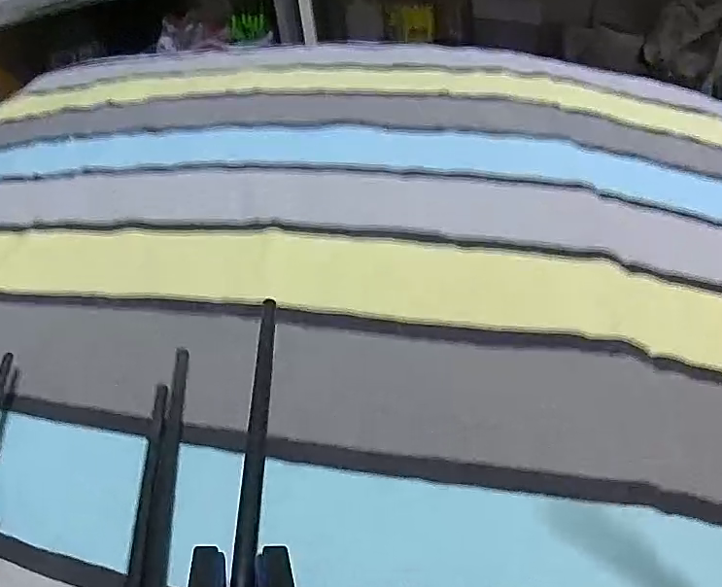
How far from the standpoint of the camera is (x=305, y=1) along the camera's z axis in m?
1.010

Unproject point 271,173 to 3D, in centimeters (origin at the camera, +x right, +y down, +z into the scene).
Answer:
(-4.1, -5.8, 28.1)

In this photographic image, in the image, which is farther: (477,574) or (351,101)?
(351,101)

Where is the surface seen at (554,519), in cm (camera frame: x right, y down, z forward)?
(5.3, 5.6, 14.4)

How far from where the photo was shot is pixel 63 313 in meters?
0.213

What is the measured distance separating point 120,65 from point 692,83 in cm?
129.2

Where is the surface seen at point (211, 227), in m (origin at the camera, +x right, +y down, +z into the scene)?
(-0.062, -0.029, 0.249)

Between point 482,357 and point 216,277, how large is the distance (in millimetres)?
103

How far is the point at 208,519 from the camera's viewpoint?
14.6 centimetres

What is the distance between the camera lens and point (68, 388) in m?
0.183

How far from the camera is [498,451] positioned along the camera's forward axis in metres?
0.160

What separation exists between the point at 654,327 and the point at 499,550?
106 mm

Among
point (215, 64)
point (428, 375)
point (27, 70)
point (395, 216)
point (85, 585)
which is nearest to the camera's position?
point (85, 585)

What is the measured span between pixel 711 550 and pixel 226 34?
3.748 ft

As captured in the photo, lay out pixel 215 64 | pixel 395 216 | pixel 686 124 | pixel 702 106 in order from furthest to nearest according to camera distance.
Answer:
pixel 215 64
pixel 702 106
pixel 686 124
pixel 395 216

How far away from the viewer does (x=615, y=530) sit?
141 mm

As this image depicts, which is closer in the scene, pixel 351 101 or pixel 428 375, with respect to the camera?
pixel 428 375

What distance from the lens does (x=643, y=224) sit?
245mm

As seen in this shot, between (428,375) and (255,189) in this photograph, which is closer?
(428,375)

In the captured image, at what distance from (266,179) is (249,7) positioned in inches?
36.81

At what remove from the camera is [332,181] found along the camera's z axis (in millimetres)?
273

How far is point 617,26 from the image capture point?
4.094 ft

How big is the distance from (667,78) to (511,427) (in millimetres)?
1372
